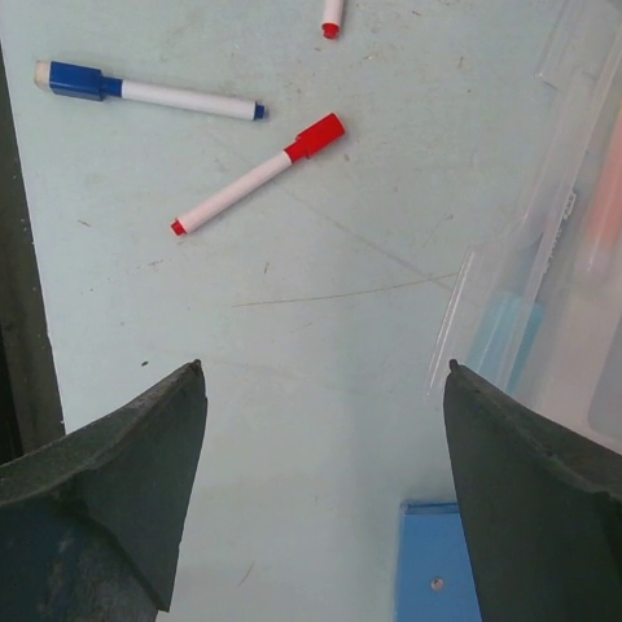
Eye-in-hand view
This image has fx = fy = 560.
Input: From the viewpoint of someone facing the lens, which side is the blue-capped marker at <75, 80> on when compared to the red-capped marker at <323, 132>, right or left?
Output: right
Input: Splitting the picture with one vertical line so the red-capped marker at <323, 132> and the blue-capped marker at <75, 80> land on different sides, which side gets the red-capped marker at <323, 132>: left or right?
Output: right
